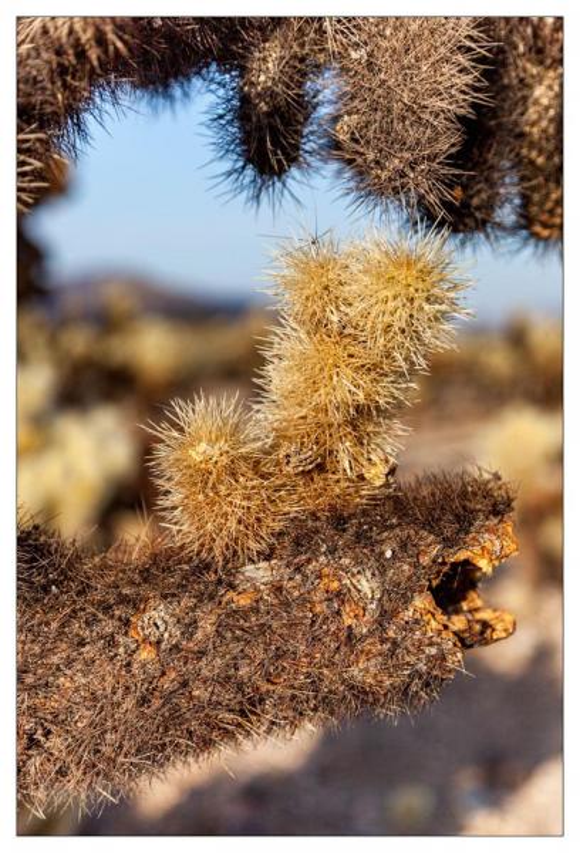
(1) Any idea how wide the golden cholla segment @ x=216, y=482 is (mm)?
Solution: 48 mm.
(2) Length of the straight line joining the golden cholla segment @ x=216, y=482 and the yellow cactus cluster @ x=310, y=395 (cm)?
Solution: 5.4 cm.
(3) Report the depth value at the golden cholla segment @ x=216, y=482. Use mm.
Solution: 464 mm.
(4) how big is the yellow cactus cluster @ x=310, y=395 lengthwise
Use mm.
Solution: 168 mm.
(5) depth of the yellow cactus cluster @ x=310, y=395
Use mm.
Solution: 470 mm.
